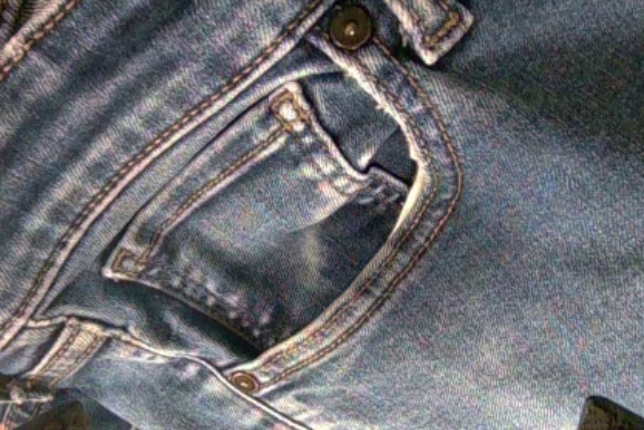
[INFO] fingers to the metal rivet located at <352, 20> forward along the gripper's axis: 9 centimetres.
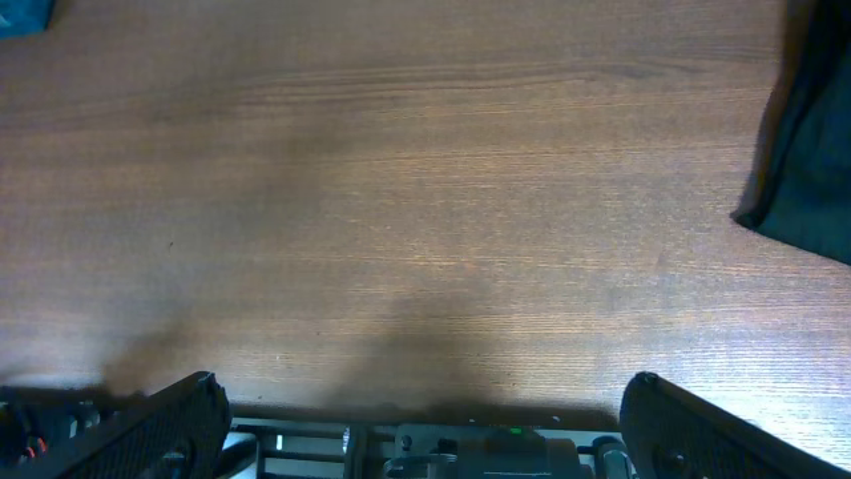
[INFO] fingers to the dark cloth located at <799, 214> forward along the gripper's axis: 25 centimetres.
